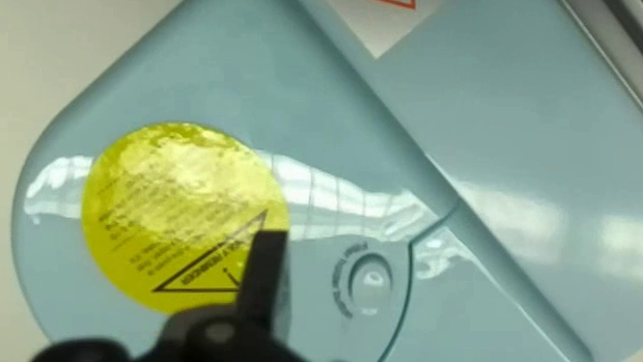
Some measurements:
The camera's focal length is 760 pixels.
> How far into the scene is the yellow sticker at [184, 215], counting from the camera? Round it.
around 24 centimeters
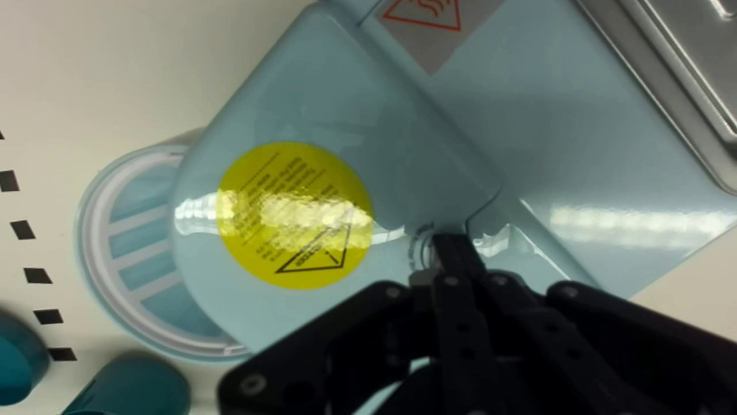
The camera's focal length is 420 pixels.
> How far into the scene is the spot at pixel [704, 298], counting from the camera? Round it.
around 40 centimeters
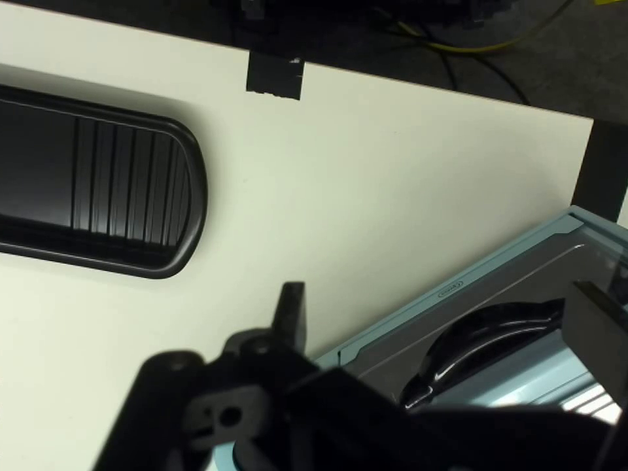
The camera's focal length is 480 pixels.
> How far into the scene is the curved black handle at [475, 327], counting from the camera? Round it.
around 30 centimeters
